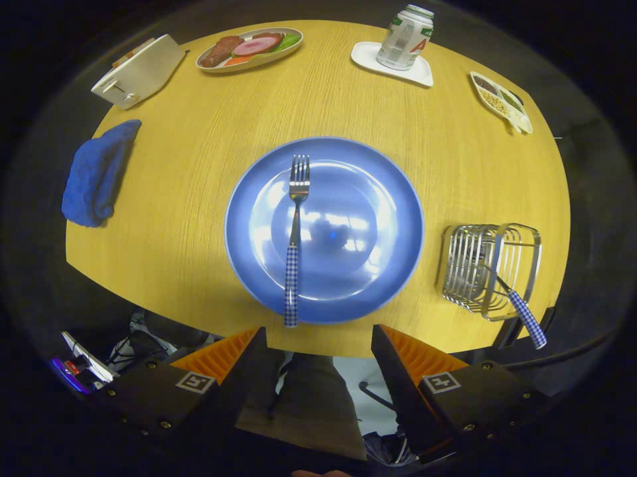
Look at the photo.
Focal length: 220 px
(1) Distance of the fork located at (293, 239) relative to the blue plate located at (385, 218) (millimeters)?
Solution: 106mm.
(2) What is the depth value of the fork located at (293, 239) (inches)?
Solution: 9.1in.
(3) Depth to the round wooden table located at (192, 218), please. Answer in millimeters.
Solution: 246mm.
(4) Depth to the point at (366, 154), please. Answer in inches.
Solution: 8.8in.
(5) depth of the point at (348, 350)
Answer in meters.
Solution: 0.239m.
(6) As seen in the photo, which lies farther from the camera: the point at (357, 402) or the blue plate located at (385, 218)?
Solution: The point at (357, 402).
